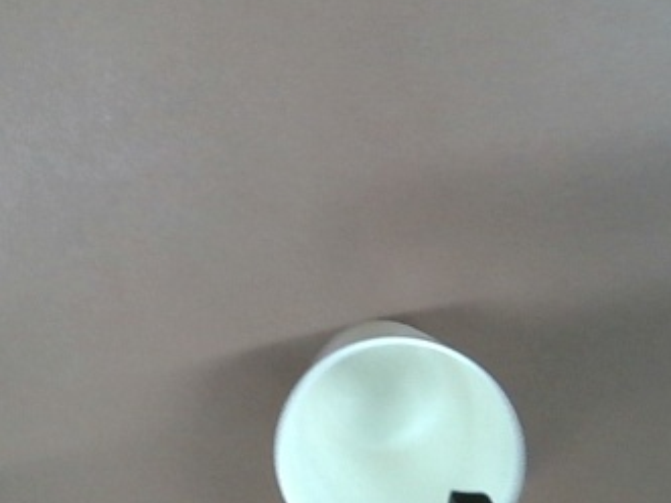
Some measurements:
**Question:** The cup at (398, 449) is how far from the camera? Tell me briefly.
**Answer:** Depth: 33.3 centimetres.

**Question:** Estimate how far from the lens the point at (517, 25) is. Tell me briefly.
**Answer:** Close to 32.3 centimetres.

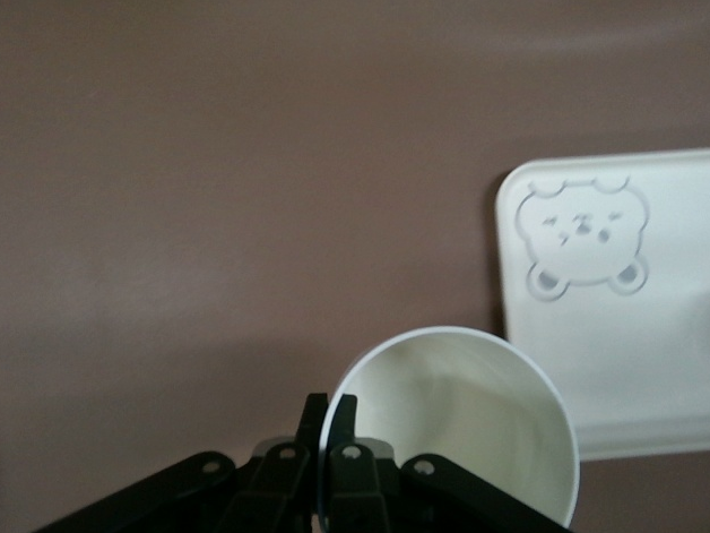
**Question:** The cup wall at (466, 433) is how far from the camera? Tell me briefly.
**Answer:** Depth: 18.5 centimetres.

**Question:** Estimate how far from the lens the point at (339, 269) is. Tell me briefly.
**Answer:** Close to 33.0 centimetres.

